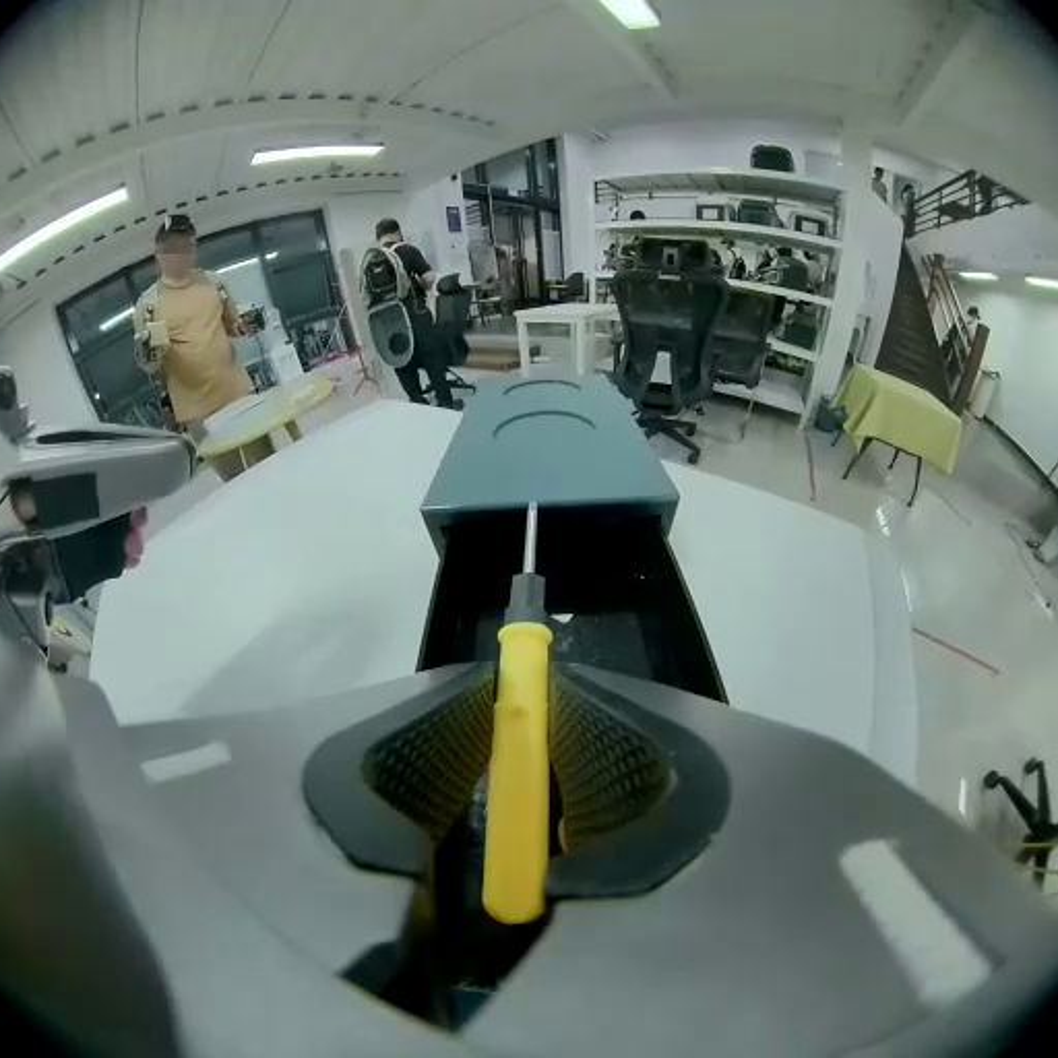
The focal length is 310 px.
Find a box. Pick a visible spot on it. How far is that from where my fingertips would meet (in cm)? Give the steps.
Where the fingertips would meet: at (506, 663), depth: about 10.7 cm
Box: at (550, 484), depth: about 18.6 cm
Forward = object depth - fingertip depth = 18.6 - 10.7 = 7.9 cm
Right of the fingertips: about 2.2 cm
Down from the fingertips: about -7.3 cm
Straight-line distance = sqrt(forward^2 + right^2 + down^2) = sqrt(7.9^2 + 2.2^2 + (-7.3)^2) = 11.0 cm
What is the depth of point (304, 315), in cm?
337.3
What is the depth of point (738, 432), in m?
2.014
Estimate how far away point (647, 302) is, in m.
1.212
